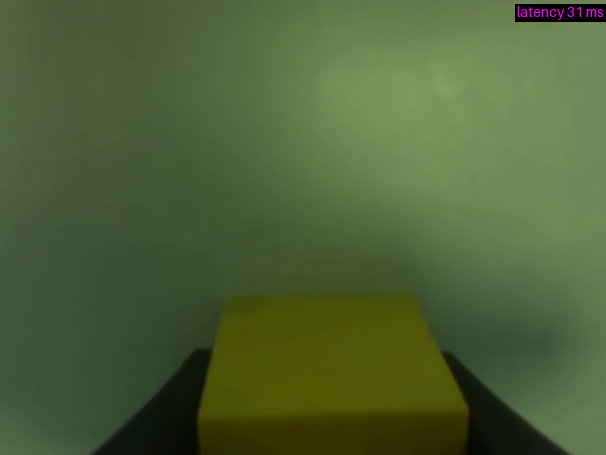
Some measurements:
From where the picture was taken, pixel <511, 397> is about 14.5 cm away.
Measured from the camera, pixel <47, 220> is 12.1 cm away.
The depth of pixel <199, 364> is 11.0 cm.
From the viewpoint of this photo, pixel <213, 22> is 10.7 cm away.
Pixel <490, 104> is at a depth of 11.6 cm.
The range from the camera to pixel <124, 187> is 11.9 cm.
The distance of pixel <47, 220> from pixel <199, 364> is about 4.5 cm.
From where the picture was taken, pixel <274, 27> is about 10.8 cm away.
